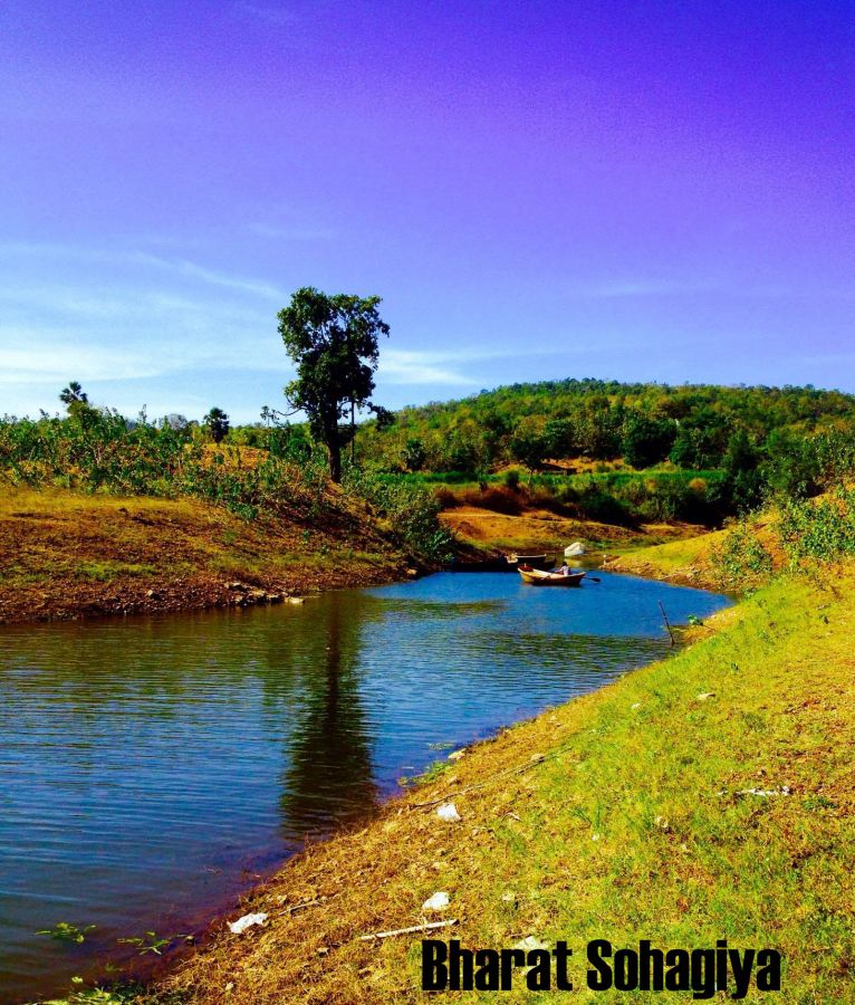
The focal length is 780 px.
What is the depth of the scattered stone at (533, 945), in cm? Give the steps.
Edge pixels: (515, 948), (547, 942)
Actual size ≈ 28.6 cm
Size in pixels = sqrt((547 - 515)^2 + (948 - 942)^2) = 33 px
Distance = focal length * actual size / size in pixels = 780 * 28.6 / 33 = 676.0 cm
